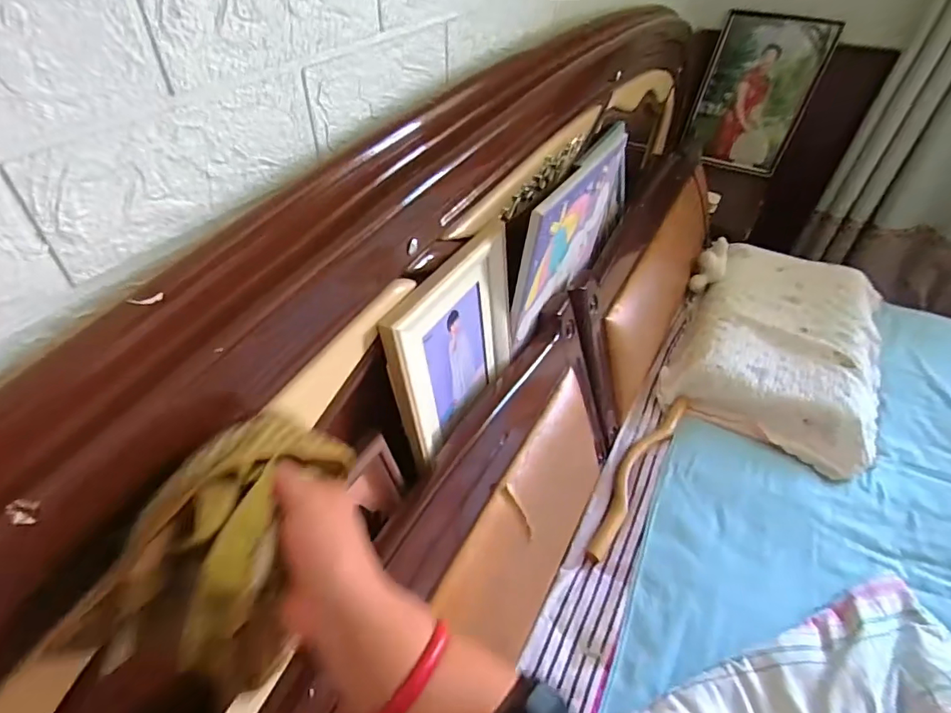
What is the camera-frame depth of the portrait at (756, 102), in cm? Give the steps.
Edge pixels: (789, 15), (724, 167)
Actual span parallel to the image plane ≈ 49.3 cm
Span in pixels = sqrt((789 - 724)^2 + (167 - 15)^2) = 165 px
Focal length ≈ 500 px
Distance = focal length * actual span / span in pixels = 500 * 49.3 / 165 = 149.4 cm
